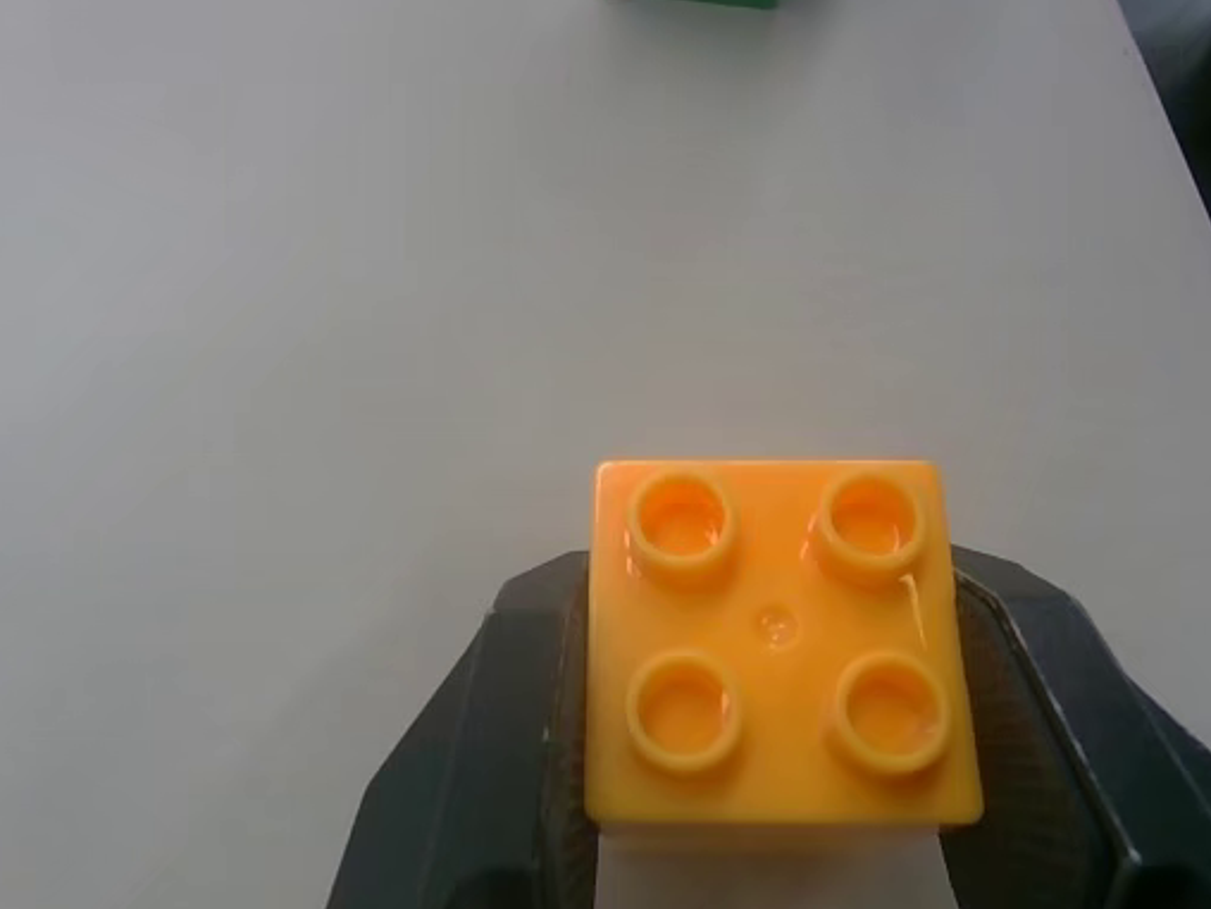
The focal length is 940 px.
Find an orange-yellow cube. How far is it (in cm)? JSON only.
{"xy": [775, 669], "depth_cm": 8.2}
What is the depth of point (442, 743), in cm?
6.7
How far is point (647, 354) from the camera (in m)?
0.13
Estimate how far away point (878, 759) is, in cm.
7.5
